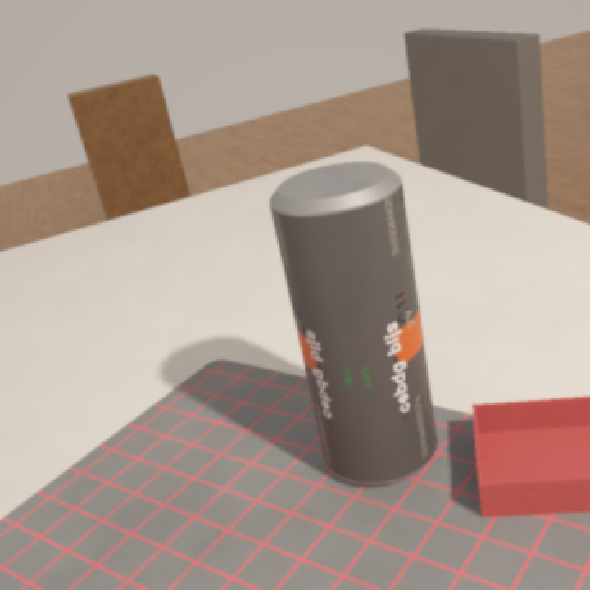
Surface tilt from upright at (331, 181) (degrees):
90
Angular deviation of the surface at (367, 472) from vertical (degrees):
0
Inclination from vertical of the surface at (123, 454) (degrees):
90
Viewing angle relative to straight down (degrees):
66
